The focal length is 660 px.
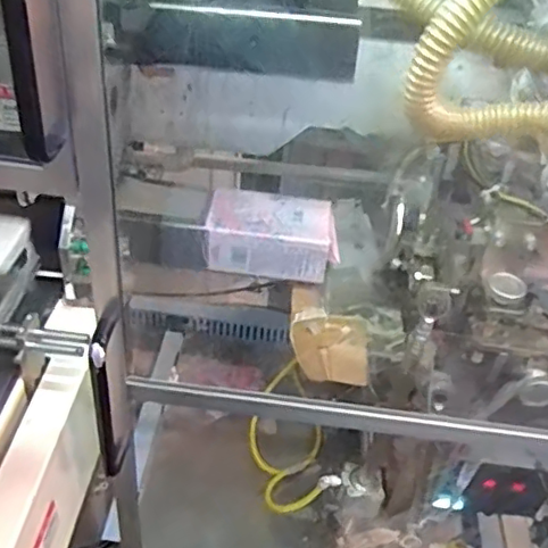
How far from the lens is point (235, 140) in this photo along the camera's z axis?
4.330 feet

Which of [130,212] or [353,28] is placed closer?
[353,28]

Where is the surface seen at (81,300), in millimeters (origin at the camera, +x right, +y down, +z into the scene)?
(-300, 42, 1029)

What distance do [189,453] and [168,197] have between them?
2.480 feet

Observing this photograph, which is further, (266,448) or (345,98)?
(266,448)

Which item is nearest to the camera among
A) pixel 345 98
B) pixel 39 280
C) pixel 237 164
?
pixel 39 280

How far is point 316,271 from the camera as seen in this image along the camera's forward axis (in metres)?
1.075

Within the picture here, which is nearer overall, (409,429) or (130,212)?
(409,429)

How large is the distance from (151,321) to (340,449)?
56.2 cm

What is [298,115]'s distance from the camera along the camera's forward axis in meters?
1.270

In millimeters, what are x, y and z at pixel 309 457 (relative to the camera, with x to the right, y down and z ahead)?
(77, 396, 1441)

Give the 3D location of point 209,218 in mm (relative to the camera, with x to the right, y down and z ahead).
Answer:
(-101, -87, 1039)

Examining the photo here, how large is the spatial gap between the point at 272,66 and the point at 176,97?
37.1 cm

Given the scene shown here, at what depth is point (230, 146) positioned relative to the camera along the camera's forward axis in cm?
133.2

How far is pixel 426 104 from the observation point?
621 millimetres

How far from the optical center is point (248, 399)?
81.8 cm

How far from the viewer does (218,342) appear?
166.9cm

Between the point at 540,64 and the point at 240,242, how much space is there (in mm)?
511

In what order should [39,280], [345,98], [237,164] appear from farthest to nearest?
[237,164]
[345,98]
[39,280]

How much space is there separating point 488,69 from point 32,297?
2.847ft

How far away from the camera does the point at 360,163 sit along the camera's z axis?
4.841 ft

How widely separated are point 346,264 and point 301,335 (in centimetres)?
20.8

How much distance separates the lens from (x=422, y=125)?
25.18 inches
